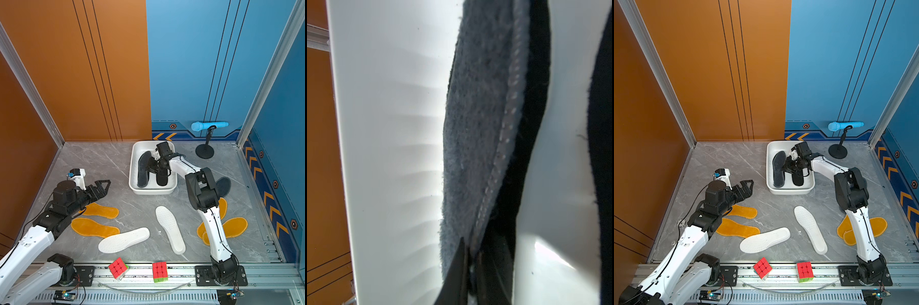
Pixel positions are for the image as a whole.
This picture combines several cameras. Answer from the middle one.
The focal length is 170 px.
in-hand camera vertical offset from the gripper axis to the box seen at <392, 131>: up: 41mm
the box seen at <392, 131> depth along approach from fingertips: 58mm
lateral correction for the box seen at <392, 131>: left: 62mm
